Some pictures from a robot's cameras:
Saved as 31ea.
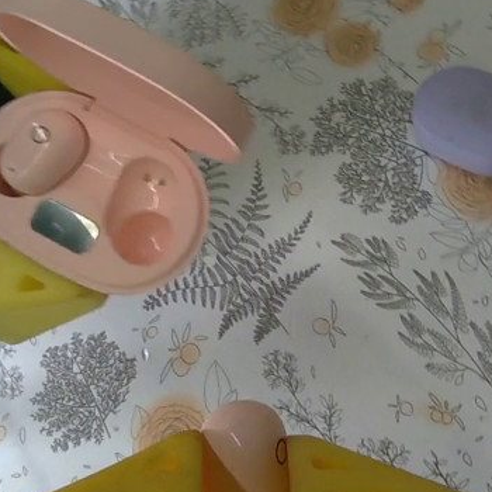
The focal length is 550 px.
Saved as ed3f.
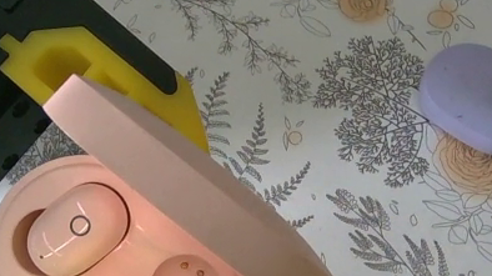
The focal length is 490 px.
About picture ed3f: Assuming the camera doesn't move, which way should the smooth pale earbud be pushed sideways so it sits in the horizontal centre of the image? Right.
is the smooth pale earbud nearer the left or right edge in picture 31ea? Left.
